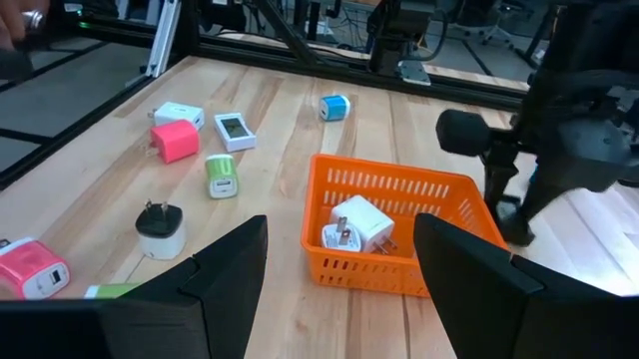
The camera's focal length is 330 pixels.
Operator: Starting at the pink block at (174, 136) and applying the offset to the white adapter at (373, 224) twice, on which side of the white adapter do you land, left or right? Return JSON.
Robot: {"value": "right"}
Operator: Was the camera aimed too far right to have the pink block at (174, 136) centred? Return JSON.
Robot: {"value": "yes"}
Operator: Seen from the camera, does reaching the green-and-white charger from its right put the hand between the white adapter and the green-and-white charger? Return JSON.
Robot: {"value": "yes"}
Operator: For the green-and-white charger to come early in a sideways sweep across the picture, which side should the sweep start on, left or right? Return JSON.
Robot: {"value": "left"}
